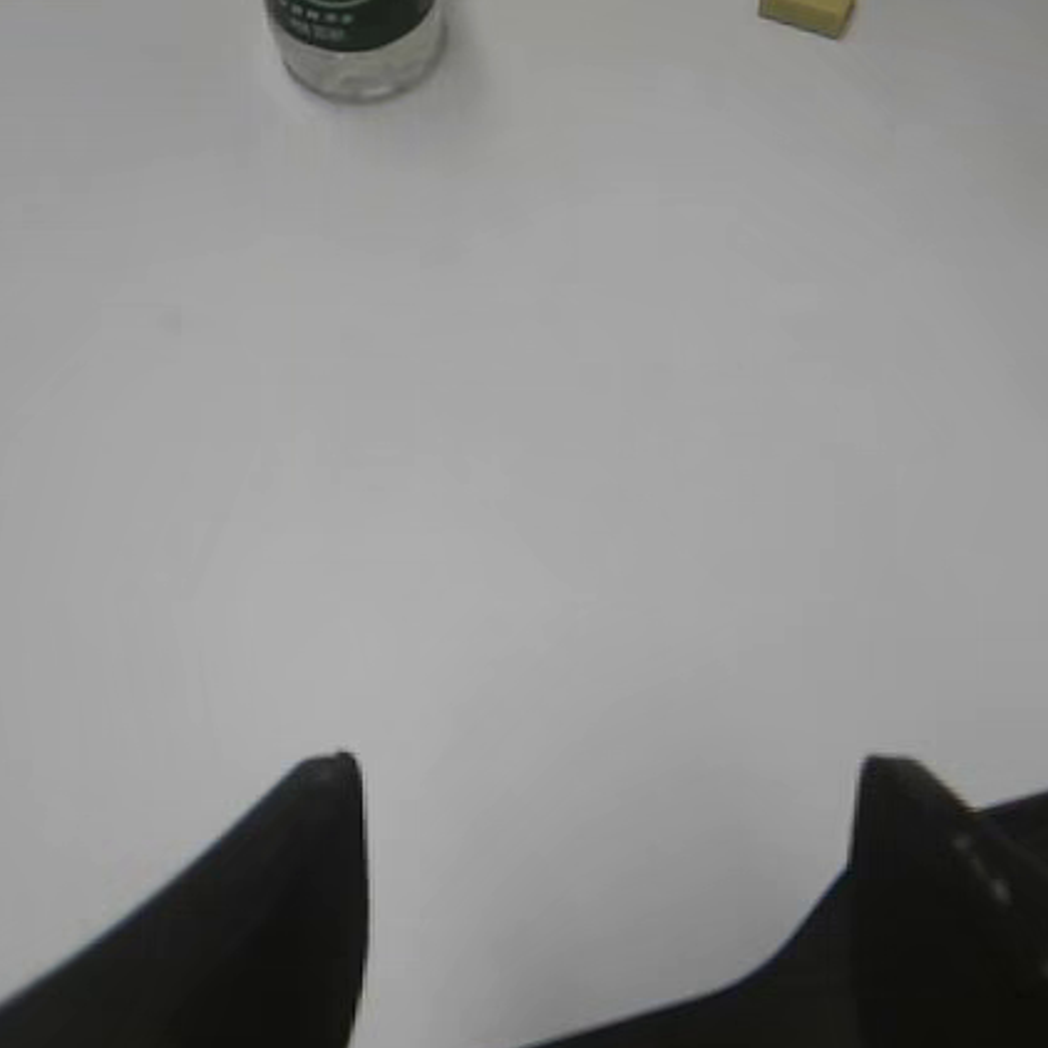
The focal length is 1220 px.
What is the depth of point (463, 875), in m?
0.313
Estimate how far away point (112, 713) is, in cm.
32.9
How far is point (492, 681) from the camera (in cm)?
33.5
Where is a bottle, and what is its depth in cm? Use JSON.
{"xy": [361, 33], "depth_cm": 39.9}
